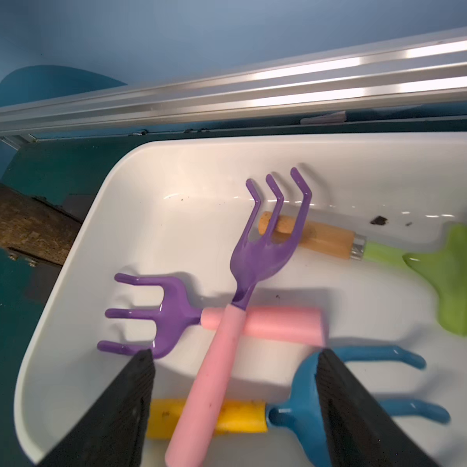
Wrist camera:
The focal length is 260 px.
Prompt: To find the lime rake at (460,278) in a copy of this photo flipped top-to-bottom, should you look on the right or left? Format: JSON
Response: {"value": "right"}

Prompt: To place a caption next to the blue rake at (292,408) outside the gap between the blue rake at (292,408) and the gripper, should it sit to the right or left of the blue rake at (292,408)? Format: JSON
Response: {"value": "right"}

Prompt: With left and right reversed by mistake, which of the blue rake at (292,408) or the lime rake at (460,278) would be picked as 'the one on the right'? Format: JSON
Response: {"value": "the blue rake"}

